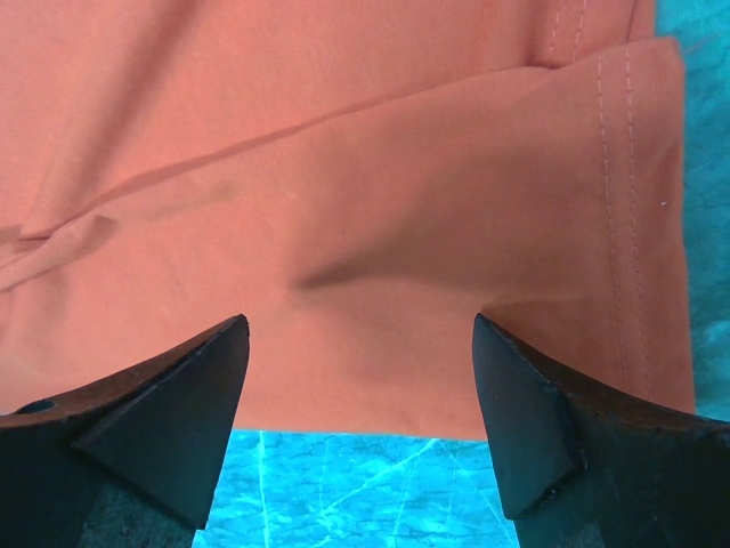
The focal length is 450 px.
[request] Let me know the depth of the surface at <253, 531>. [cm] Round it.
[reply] Estimated at 26 cm.
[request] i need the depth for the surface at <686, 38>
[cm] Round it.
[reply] I'd estimate 11 cm.
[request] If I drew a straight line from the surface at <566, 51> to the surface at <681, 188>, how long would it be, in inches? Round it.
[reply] That's roughly 2 in.
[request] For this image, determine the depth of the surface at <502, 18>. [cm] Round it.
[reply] 12 cm from the camera.
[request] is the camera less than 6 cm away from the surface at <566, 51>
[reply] no
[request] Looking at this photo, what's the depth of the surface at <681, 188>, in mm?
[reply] Looks like 122 mm.
